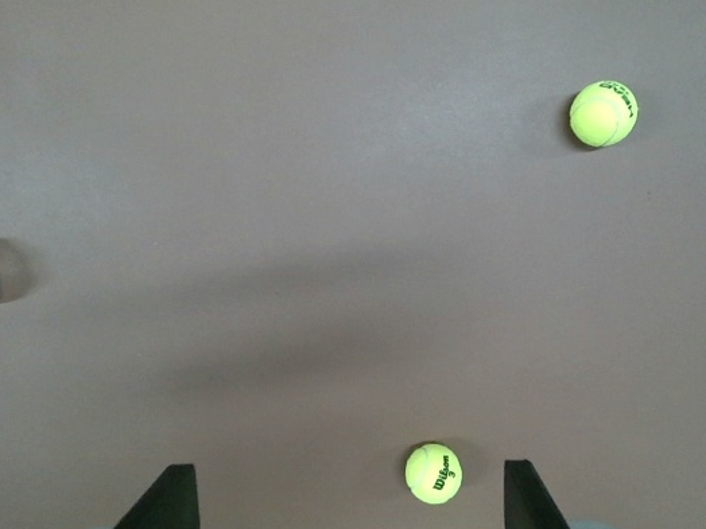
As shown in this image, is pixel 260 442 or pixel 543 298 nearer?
pixel 543 298

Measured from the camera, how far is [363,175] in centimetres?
60.6

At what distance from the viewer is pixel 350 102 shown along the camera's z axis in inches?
23.37

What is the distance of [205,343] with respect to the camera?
25.77 inches

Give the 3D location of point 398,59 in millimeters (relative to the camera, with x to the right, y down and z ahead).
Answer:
(51, -227, 582)

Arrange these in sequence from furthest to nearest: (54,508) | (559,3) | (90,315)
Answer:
(54,508), (90,315), (559,3)

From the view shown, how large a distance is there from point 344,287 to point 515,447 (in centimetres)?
30.1

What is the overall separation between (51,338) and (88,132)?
0.259 m

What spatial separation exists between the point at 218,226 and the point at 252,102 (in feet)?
0.485

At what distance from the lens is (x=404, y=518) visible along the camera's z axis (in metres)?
0.676

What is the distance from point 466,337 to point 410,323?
7.1 centimetres

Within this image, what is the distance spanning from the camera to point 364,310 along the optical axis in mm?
633

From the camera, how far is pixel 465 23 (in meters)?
0.570

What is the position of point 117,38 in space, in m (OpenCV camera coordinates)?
(-0.260, -0.251, 0.600)

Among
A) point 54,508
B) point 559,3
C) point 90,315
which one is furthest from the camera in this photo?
point 54,508

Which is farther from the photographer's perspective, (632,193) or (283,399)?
(283,399)

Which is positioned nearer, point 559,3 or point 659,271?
point 559,3

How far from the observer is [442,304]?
0.625m

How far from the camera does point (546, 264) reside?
1.992 ft

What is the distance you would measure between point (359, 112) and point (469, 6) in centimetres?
16.5

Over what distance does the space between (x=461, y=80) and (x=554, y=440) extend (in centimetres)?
45.7

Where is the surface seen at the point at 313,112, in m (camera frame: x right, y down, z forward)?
(-0.044, -0.172, 0.598)

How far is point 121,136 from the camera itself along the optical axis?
2.028ft
